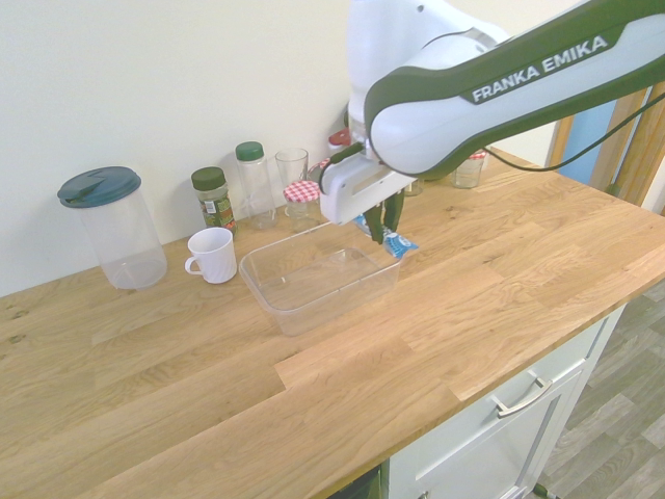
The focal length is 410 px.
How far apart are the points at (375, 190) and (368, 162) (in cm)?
4.9
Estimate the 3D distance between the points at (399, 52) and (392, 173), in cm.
16.7
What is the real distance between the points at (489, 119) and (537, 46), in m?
0.05
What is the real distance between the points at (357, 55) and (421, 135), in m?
0.14
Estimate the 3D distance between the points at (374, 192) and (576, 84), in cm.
29.5
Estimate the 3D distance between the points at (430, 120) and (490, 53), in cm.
6.0
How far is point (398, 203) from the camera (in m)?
0.60
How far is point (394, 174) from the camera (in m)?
0.54
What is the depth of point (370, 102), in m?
0.35
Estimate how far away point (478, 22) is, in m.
0.38
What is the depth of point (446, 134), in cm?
31.9
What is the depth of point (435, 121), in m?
0.32
